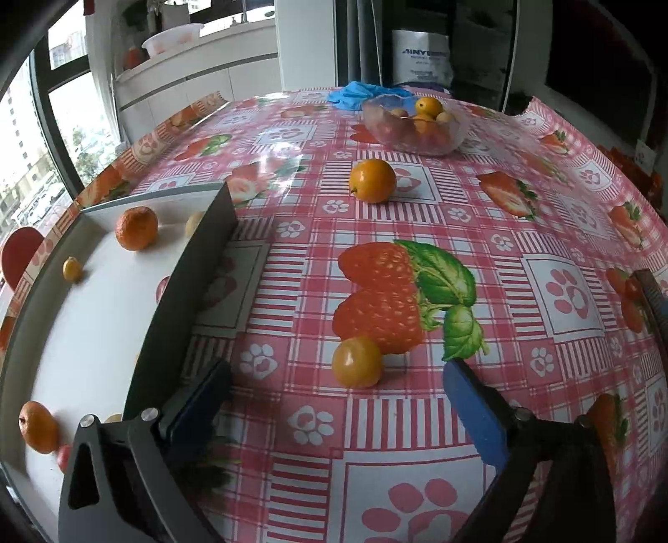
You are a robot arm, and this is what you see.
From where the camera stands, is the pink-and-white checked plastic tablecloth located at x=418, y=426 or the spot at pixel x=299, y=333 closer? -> the pink-and-white checked plastic tablecloth located at x=418, y=426
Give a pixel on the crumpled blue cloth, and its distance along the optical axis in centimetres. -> x=355, y=94, 34.7 centimetres
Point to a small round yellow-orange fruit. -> x=358, y=361
